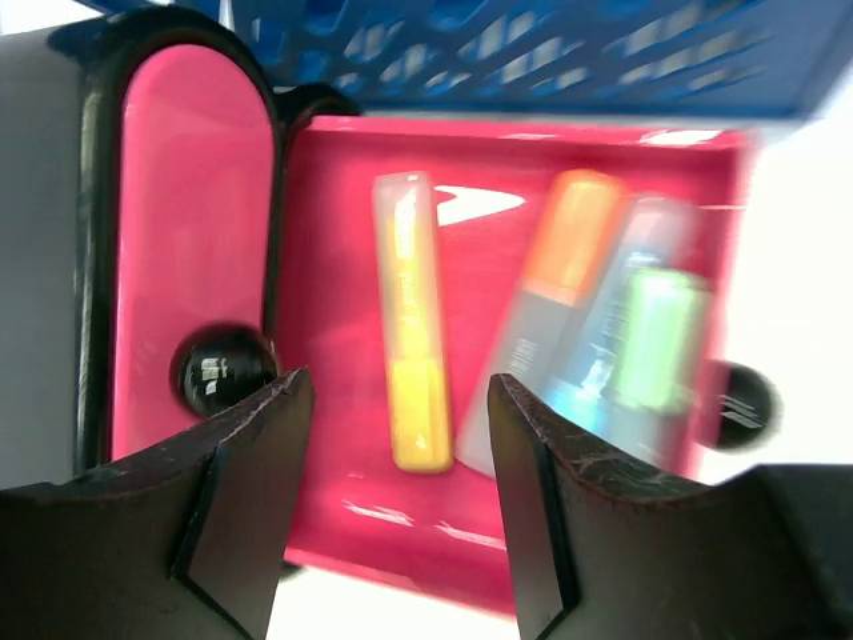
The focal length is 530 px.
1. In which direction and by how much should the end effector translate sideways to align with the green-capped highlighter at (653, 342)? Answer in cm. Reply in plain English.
The horizontal offset in the image from the tool tip to the green-capped highlighter at (653, 342) is 8.0cm to the right.
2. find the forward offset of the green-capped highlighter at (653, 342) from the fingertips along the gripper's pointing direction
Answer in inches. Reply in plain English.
Only counting the approach direction, the green-capped highlighter at (653, 342) is forward of the fingertip plane by 0.8in.
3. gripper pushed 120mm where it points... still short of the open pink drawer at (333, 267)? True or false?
false
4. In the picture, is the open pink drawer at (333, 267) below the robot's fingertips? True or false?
False.
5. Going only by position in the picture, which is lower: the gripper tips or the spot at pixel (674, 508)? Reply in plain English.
The spot at pixel (674, 508) is lower in the picture.
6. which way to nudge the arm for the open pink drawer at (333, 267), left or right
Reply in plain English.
Compared with the jaws, the open pink drawer at (333, 267) is off to the left.
